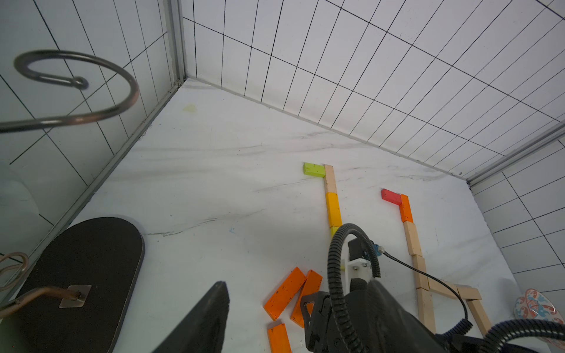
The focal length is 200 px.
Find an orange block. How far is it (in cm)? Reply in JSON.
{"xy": [289, 288], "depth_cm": 36.8}
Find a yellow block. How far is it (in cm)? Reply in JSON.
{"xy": [334, 215], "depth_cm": 48.7}
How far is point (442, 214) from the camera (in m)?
0.65
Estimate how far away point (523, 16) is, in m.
0.45
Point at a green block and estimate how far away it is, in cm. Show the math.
Location: (312, 169)
Endpoints: (303, 168), (325, 172)
Size in pixels = √((325 - 303)² + (172 - 168)²) = 22 px
Real size ≈ 6.3 cm
Distance = focal length · real size / size in pixels = 200 · 6.3 / 22 = 57.3 cm
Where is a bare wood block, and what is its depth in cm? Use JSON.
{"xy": [415, 249], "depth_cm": 51.8}
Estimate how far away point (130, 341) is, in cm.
27.8
